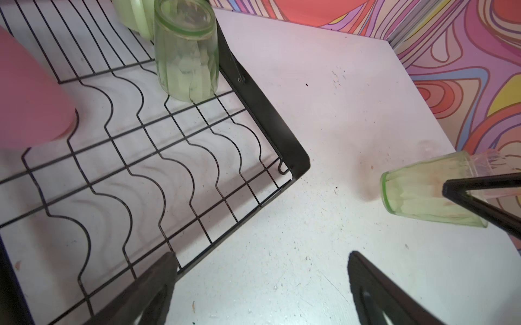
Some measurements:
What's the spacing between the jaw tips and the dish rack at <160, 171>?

Close to 16.8 centimetres.

